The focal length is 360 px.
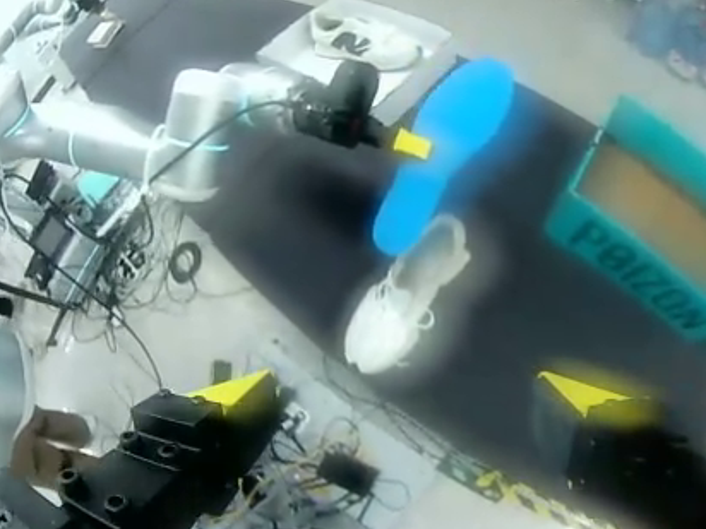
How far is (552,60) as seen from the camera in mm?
1602

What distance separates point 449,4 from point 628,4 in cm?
147.1

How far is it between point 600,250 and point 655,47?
7.006 ft

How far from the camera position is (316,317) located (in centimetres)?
64.3

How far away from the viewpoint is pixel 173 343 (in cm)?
155.0

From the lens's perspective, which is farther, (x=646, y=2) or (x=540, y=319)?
(x=646, y=2)

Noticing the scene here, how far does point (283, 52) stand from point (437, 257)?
66.7 centimetres

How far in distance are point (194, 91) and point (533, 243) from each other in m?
0.593

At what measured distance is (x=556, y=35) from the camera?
5.393 ft

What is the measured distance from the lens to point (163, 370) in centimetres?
152.5

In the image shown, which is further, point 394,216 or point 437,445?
point 437,445

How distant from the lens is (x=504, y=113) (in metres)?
0.352

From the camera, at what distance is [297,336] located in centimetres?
141.6

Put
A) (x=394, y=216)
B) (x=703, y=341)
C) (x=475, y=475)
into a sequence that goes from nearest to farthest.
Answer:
1. (x=394, y=216)
2. (x=703, y=341)
3. (x=475, y=475)

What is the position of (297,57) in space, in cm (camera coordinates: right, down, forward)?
(-16.4, -53.6, 83.2)

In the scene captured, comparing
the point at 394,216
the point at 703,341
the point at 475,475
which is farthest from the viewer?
the point at 475,475

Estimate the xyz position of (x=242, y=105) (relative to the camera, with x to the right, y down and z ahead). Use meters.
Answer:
(-0.153, -0.207, 0.433)

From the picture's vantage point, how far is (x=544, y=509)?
3.293 feet

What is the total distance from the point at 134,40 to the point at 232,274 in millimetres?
1172

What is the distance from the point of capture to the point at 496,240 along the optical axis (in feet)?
2.003

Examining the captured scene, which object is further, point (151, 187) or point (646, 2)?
point (646, 2)

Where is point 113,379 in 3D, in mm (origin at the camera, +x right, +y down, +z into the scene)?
(-1316, 620, 1578)

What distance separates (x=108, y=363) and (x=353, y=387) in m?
1.408
